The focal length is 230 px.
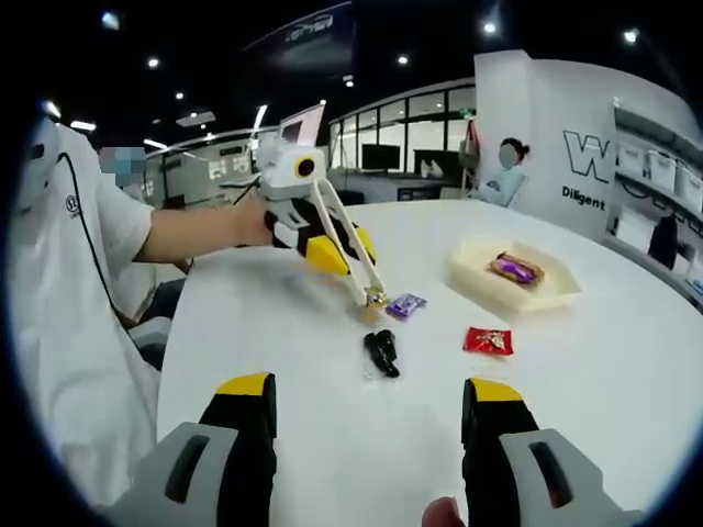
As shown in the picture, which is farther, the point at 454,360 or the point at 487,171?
the point at 487,171

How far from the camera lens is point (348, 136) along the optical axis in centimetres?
481.0

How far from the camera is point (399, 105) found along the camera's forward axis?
367.7cm

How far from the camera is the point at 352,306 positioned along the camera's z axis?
24.2 centimetres

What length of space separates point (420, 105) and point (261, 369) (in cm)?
458.7

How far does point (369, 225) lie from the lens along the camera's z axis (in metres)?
0.523

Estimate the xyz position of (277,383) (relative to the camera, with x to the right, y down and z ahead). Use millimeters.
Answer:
(-66, 82, 150)

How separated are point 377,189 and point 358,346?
2.330m

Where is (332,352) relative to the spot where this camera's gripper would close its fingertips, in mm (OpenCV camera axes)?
(-39, 10, 55)

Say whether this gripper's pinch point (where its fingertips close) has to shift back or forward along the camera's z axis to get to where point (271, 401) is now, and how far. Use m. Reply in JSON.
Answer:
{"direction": "back", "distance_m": 0.039}

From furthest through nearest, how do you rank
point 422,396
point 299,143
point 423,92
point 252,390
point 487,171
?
point 423,92, point 487,171, point 299,143, point 422,396, point 252,390

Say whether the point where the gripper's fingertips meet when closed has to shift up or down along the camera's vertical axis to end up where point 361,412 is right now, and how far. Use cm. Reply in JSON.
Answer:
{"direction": "down", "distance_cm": 3.5}

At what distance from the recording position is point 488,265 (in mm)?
330

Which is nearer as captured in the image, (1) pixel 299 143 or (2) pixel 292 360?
(2) pixel 292 360

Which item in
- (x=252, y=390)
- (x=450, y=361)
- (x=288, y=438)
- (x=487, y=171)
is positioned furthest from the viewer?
(x=487, y=171)

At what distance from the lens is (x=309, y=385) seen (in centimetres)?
15.1

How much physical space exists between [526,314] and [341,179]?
3006 mm

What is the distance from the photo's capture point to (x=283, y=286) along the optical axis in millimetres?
280

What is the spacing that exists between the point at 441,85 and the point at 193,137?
17.552 feet

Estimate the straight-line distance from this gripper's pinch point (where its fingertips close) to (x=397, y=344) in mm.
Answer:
67

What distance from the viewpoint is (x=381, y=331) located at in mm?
197

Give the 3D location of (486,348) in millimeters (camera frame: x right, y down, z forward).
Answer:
(104, 64, 173)

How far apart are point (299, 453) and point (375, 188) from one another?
245.4 centimetres

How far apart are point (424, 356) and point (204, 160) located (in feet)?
19.736

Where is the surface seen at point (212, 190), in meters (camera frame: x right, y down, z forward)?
(-3.591, -1.966, 4.326)

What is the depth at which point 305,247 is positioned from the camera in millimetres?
214

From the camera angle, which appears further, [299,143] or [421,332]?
[299,143]
